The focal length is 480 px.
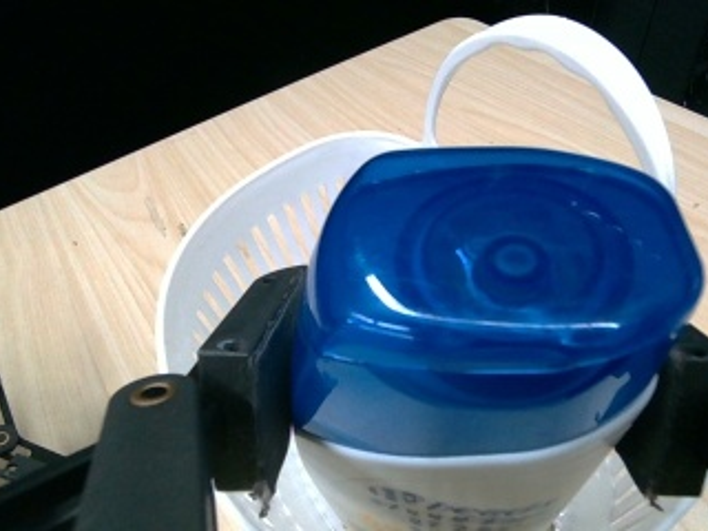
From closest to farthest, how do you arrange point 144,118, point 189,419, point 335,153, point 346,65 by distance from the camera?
point 189,419
point 335,153
point 346,65
point 144,118

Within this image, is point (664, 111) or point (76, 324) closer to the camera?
point (76, 324)

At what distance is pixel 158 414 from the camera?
0.208 ft

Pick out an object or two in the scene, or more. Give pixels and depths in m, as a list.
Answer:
- basket [206,259]: 0.167 m

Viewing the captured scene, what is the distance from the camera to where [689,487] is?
2.77 inches

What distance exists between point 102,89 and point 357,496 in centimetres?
78.1

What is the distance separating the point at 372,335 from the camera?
6.3 cm

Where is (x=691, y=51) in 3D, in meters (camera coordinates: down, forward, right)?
(-0.464, 0.978, 0.730)

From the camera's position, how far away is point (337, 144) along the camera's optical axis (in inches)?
7.22

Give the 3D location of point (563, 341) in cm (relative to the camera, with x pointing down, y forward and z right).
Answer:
(1.0, 5.9, 2.7)

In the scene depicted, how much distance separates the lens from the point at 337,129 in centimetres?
36.9

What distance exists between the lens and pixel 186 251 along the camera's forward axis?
6.23 inches

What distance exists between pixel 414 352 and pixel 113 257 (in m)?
0.299

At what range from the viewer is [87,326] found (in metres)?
0.281

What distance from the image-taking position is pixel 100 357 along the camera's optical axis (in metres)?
0.266

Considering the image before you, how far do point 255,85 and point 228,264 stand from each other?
2.506 ft

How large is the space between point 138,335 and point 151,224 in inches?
3.50

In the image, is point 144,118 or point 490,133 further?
point 144,118
